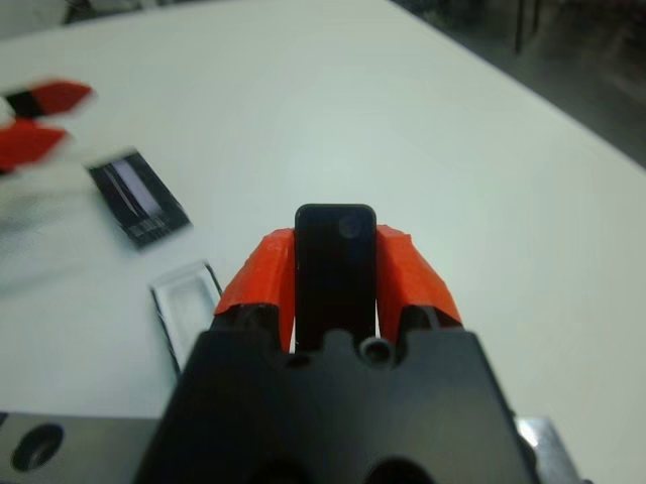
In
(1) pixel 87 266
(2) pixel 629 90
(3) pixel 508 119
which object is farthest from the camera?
(2) pixel 629 90

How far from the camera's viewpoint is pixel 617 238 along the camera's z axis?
308 millimetres

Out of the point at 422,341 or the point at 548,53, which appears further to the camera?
the point at 548,53

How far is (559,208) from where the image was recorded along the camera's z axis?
0.328 meters

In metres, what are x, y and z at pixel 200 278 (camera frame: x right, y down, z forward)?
(-0.106, 0.014, 0.242)

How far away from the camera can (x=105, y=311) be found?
24.6 cm

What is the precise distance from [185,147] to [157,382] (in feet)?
0.867

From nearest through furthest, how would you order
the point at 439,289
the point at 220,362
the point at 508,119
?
1. the point at 220,362
2. the point at 439,289
3. the point at 508,119

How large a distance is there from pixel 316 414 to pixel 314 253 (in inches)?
2.69

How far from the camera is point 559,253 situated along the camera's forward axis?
29.6 cm

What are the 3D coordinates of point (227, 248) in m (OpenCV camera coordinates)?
(-0.099, -0.012, 0.284)

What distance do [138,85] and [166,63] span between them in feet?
0.217

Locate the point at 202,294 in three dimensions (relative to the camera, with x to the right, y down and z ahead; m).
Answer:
(-0.102, 0.026, 0.236)

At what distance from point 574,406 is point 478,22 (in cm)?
288.5

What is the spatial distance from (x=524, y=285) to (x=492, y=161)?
0.169 meters

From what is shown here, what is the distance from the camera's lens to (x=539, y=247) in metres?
0.299

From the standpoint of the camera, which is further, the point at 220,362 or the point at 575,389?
the point at 575,389

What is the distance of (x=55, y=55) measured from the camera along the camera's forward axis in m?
0.462

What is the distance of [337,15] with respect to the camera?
0.563 metres

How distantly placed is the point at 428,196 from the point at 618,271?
0.195m

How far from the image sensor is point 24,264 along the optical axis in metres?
0.264

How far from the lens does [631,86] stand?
1.867m

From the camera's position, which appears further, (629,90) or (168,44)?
(629,90)
